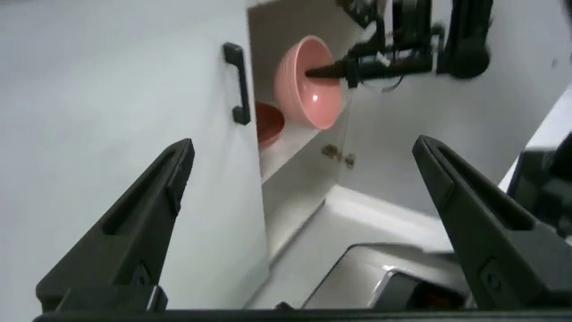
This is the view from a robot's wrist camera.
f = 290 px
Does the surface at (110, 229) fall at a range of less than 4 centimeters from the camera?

nope

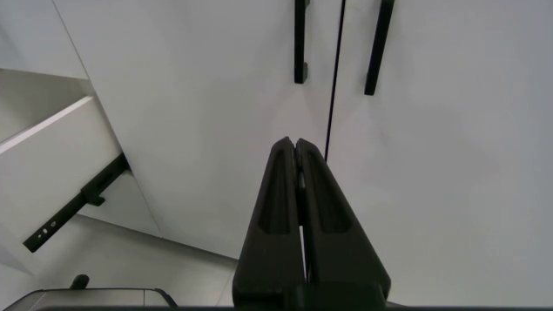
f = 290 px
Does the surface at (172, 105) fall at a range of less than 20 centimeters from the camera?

nope

